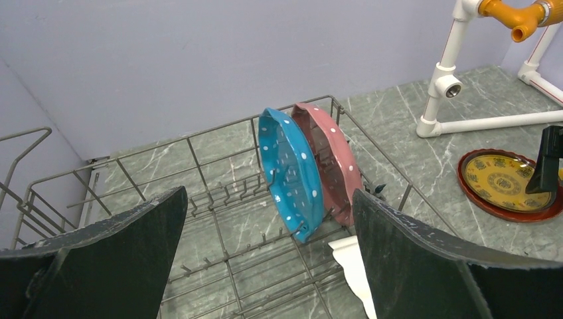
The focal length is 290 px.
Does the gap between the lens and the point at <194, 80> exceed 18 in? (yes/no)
Yes.
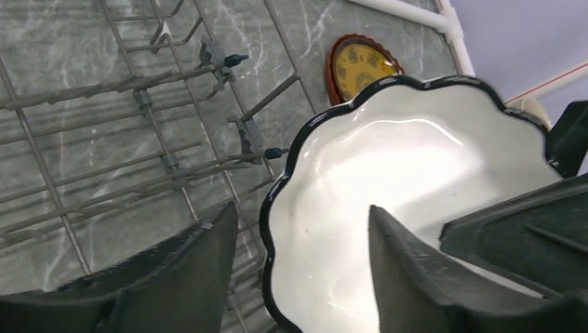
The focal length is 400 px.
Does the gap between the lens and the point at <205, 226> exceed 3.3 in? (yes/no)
Yes.
